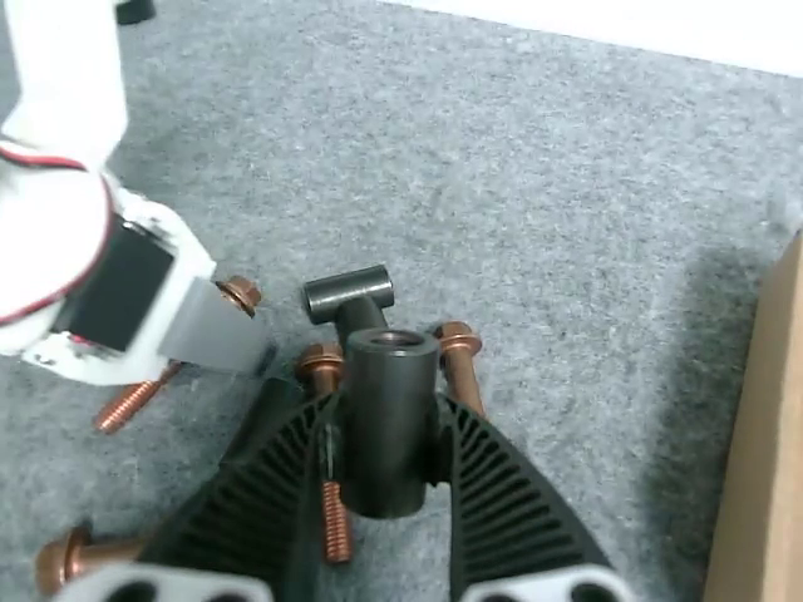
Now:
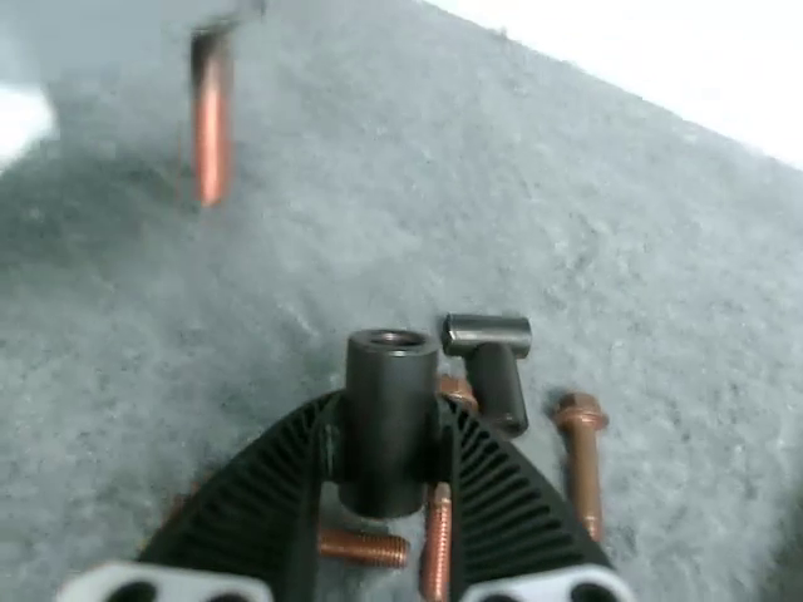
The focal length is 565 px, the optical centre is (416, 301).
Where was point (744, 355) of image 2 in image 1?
[608, 241]
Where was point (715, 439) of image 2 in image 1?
[591, 328]
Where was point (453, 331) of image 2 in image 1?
[311, 298]
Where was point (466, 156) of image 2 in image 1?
[306, 123]
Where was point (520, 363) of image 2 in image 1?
[387, 311]
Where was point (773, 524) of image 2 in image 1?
[656, 391]
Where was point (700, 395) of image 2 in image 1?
[571, 291]
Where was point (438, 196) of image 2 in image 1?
[284, 170]
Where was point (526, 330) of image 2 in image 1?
[385, 277]
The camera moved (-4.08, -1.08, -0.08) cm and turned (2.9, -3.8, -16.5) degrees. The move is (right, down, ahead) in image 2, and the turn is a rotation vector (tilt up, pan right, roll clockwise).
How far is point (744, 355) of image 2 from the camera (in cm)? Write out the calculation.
In image 1: (608, 241)
Lens distortion: small
Corrected for the turn = (608, 241) rotated by (-2.9, 3.8, 16.5) degrees = (655, 332)
Disparity in x = 655 − 744 = -89 px
Pixels from centre = 655 − 416 = 239 px
Depth = (focal length × move right − pixels from centre × move ahead) / disparity = (565 × (-4.08) − 239 × (-0.08)) / (-89) = (-2305.2 − (-19.12)) / (-89) = -2286.08 / (-89) = 25.7 cm
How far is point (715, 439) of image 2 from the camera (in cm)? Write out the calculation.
In image 1: (591, 328)
Lens distortion: small
Corrected for the turn = (591, 328) rotated by (-2.9, 3.8, 16.5) degrees = (614, 413)
Disparity in x = 614 − 715 = -101 px
Pixels from centre = 614 − 416 = 198 px
Depth = (focal length × move right − pixels from centre × move ahead) / disparity = (565 × (-4.08) − 198 × (-0.08)) / (-101) = (-2305.2 − (-15.84)) / (-101) = -2289.36 / (-101) = 22.7 cm
